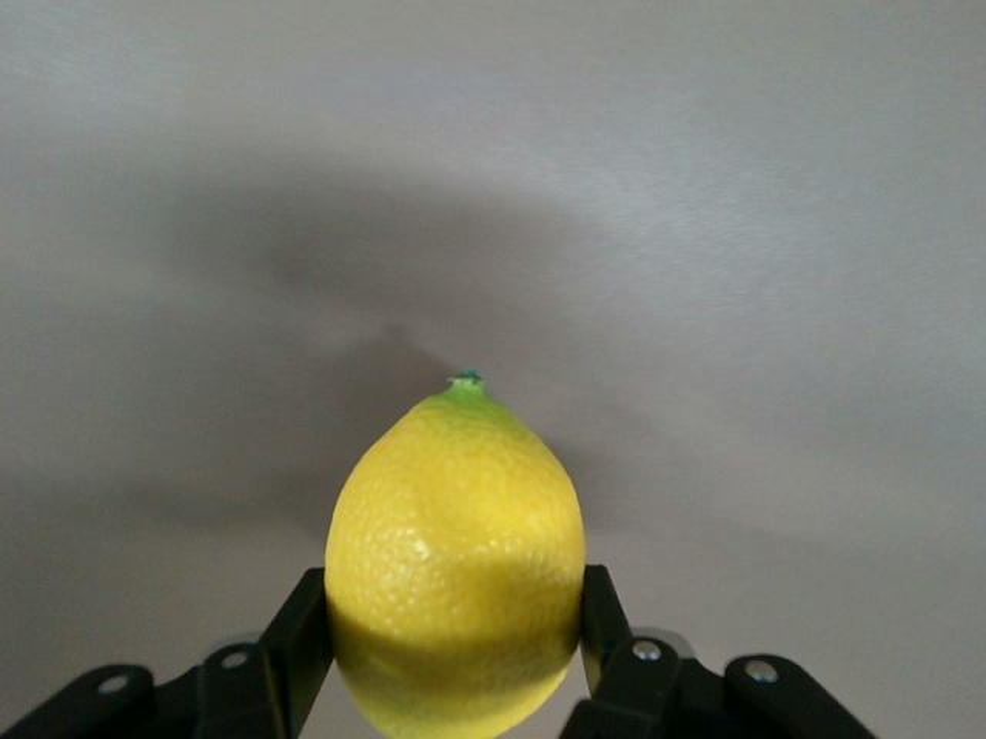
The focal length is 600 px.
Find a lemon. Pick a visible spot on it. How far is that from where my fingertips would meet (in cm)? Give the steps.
Where the fingertips would meet: at (457, 588), depth: about 16.4 cm
Lemon: at (456, 545), depth: about 12.6 cm
Forward = object depth - fingertip depth = 12.6 - 16.4 = -3.8 cm
Right of the fingertips: about 0.2 cm
Down from the fingertips: about -2.3 cm
Distance = sqrt(forward^2 + right^2 + down^2) = sqrt((-3.8)^2 + 0.2^2 + (-2.3)^2) = 4.4 cm
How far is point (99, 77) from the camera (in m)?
0.188
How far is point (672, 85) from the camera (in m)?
0.184
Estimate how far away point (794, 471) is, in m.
0.211
